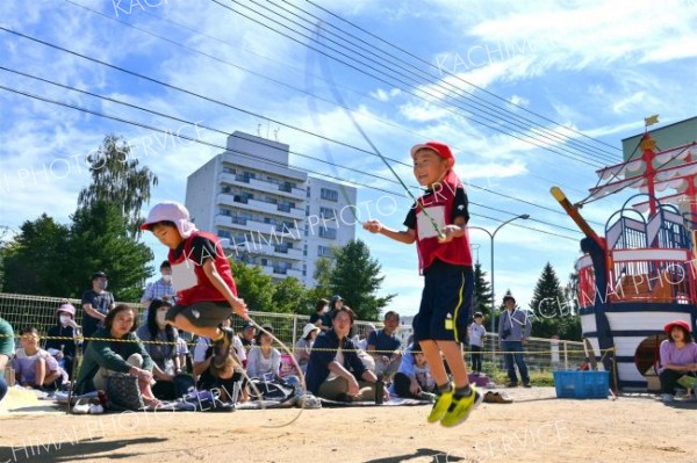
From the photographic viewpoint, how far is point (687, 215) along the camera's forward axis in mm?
15875

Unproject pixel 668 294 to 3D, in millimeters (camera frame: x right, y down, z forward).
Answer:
(6803, 1333, 12805)

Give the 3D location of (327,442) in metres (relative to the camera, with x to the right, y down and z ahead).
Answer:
(-0.15, 1.46, 4.17)

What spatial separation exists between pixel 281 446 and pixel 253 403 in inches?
161

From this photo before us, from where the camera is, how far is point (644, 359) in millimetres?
12445

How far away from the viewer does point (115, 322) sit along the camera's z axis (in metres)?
6.99

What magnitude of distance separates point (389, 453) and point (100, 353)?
418 cm

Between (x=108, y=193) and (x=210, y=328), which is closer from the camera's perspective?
(x=210, y=328)

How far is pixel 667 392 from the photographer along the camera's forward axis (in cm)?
979

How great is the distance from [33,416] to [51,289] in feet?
116

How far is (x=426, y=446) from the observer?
13.4ft

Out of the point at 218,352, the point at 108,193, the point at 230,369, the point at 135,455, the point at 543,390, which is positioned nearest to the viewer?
the point at 135,455

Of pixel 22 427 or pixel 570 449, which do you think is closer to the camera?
pixel 570 449

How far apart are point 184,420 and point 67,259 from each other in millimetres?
35882

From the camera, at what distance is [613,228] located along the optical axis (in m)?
14.4

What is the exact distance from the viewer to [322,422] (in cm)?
550

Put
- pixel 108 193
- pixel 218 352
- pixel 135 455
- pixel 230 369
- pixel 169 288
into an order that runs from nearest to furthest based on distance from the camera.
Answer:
pixel 135 455
pixel 218 352
pixel 230 369
pixel 169 288
pixel 108 193

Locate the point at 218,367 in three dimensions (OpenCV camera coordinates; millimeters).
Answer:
(-1304, 1369, 6066)

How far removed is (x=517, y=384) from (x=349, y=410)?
8.99 m

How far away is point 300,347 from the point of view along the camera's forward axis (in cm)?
1038

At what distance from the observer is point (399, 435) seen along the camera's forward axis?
4656 mm

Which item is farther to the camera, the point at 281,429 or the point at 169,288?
the point at 169,288

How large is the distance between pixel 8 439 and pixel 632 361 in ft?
38.2
